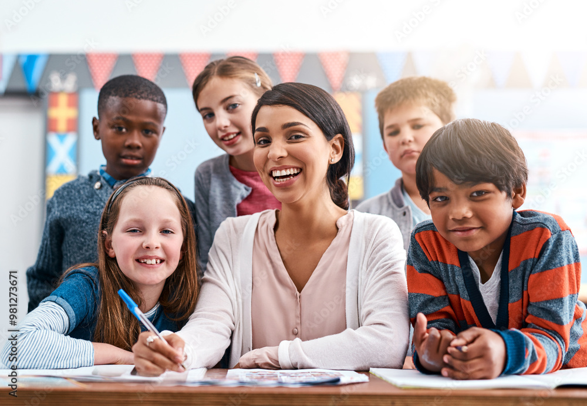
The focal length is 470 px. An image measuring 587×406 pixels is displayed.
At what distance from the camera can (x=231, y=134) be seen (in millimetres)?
1708

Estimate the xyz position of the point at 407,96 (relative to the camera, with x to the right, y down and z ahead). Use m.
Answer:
(0.42, -0.40, 1.75)

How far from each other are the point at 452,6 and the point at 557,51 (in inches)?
33.8

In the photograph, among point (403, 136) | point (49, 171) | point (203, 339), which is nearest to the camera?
point (203, 339)

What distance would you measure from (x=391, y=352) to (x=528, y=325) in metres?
0.28

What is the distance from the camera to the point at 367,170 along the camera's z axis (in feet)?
11.2

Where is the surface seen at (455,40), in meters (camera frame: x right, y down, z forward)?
(1.19, -1.18, 3.45)

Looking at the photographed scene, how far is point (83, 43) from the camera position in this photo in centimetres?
346

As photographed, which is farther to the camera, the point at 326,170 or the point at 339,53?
the point at 339,53

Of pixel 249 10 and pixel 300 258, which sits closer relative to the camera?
pixel 300 258

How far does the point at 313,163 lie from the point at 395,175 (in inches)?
88.1

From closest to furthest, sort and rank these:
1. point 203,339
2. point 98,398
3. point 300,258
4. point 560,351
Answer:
point 98,398 < point 560,351 < point 203,339 < point 300,258

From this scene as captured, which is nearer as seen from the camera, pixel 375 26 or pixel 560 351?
pixel 560 351

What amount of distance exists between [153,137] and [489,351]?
4.09 feet

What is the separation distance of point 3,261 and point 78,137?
109 centimetres

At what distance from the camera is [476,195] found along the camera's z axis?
0.98m

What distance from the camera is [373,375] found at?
93cm

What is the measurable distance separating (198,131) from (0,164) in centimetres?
154

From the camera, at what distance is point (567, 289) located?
94 cm

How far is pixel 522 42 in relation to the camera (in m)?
3.51

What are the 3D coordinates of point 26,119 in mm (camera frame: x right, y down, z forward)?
(-2001, -624, 3535)

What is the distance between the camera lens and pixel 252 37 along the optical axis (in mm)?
3496

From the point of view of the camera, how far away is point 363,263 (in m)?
1.21
